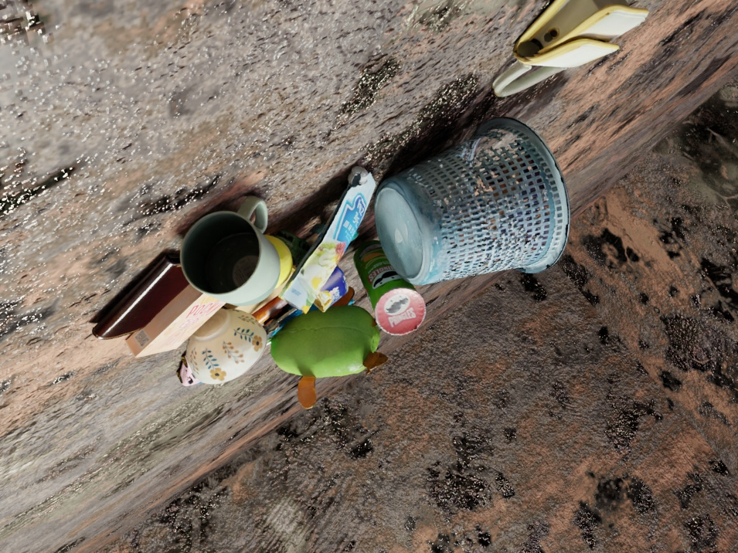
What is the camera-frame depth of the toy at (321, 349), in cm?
111.0
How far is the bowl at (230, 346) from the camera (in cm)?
95.3
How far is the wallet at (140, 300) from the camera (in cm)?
76.5
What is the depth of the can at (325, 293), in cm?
100.4
